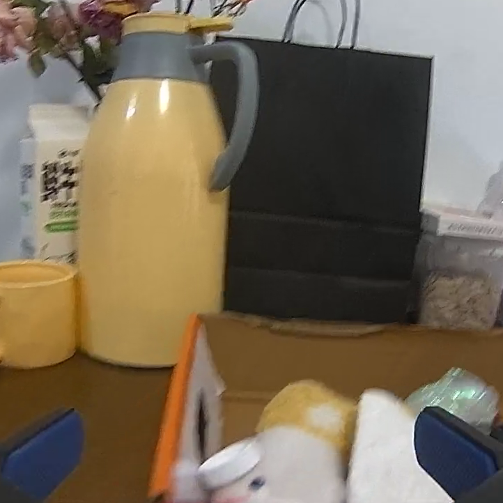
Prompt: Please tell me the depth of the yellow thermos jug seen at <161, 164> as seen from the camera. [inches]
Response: The depth is 16.3 inches.

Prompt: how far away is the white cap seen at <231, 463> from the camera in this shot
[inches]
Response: It's 9.1 inches away.

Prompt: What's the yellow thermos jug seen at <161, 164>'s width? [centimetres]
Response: Maybe 12.9 centimetres.

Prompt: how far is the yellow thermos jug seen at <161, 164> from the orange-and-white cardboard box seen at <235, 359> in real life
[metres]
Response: Looks like 0.168 metres.

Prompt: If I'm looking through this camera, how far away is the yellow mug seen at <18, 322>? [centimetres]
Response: I'd say 40.8 centimetres.

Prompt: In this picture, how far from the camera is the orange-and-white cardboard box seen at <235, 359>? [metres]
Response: Somewhere near 0.393 metres.

